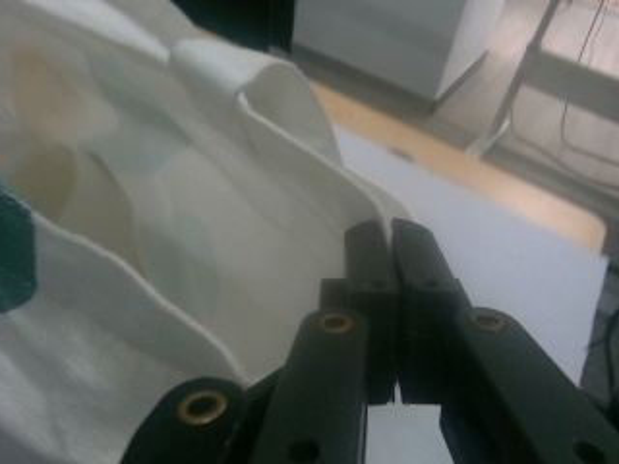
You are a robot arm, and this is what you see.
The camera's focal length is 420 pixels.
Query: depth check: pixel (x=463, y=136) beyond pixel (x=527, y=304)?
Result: Yes
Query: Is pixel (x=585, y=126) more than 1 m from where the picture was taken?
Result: Yes
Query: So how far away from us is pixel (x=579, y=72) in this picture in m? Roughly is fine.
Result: 1.4
